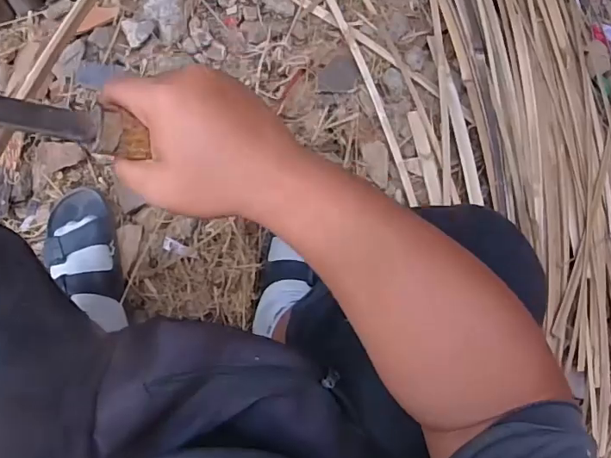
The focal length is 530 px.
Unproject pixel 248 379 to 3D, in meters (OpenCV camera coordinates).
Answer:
(-0.036, 0.103, 0.356)

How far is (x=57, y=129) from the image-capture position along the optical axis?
10.77 inches

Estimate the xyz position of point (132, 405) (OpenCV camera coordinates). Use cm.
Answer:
(-10.3, 11.0, 30.3)

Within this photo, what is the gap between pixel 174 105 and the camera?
0.946 ft

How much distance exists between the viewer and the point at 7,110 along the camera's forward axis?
0.851 ft

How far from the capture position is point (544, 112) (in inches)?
31.98

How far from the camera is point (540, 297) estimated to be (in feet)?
1.375

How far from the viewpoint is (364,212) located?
0.306m

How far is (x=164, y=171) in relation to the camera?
0.304 m

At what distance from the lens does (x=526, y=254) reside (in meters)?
0.411

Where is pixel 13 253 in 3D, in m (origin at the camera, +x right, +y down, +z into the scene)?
(-0.221, 0.018, 0.360)

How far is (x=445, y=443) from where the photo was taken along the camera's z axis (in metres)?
0.342
